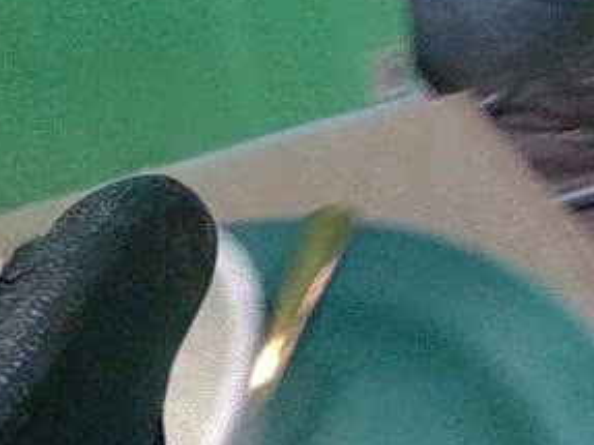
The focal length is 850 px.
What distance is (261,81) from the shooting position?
14.80 inches

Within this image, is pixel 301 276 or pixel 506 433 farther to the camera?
pixel 301 276

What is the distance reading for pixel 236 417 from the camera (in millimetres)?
152

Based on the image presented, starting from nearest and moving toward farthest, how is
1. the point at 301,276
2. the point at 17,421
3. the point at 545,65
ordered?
the point at 17,421, the point at 301,276, the point at 545,65

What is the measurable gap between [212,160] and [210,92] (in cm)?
3.3

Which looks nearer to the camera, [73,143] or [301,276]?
[301,276]

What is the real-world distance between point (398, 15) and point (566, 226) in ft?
0.428

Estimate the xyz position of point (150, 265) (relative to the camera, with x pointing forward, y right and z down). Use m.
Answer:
(0.088, -0.015, 0.004)

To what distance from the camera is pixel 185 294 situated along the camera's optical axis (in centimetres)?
9.8

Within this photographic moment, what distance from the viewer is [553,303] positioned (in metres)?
0.232

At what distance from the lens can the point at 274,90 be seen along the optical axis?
0.379 metres

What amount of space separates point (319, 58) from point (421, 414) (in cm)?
19.6

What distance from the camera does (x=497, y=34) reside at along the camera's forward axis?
73.1cm

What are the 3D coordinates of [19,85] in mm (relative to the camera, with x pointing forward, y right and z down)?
(354, -111, -56)

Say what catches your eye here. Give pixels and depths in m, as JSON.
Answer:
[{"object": "thin gold utensil", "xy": [299, 286], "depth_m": 0.266}]

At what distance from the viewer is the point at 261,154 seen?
384mm

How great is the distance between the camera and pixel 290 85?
0.380 metres
